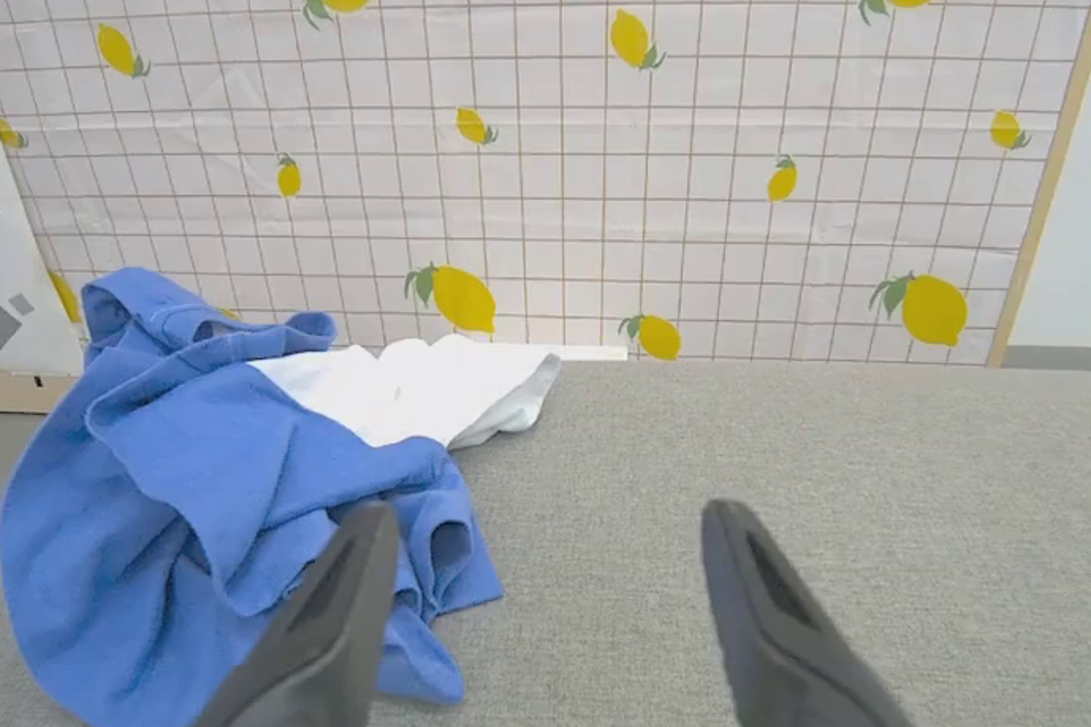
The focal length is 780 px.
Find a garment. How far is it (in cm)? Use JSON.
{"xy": [214, 487], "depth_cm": 27.2}
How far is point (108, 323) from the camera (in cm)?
36.3
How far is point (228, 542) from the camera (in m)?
0.26
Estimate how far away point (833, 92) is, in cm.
82.0
